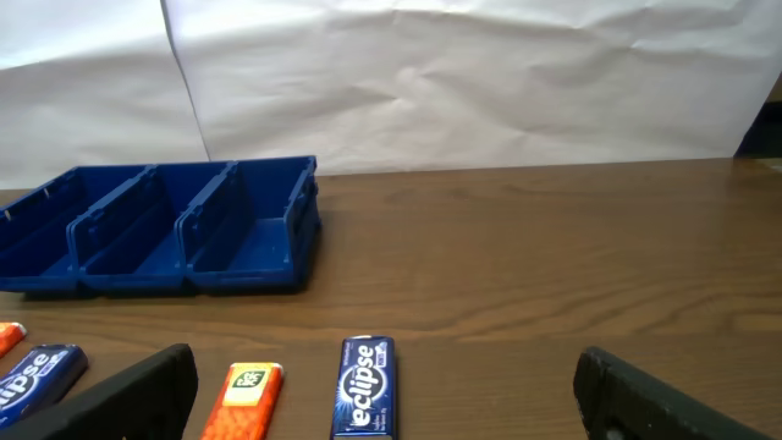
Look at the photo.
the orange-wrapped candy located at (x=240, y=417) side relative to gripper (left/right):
Left
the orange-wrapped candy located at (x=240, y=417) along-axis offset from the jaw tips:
89 mm
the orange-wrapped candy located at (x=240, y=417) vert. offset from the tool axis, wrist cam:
154 mm down
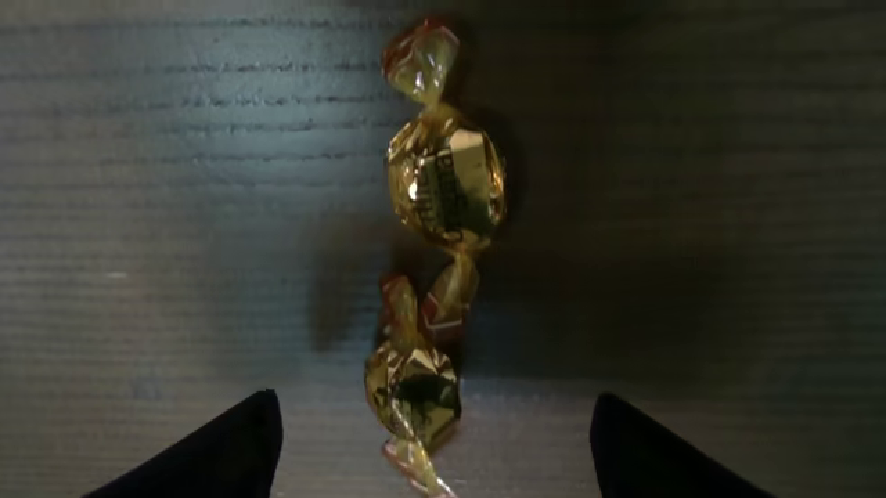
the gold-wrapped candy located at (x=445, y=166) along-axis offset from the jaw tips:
6 mm
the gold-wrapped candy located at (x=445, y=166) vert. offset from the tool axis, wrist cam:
49 mm up
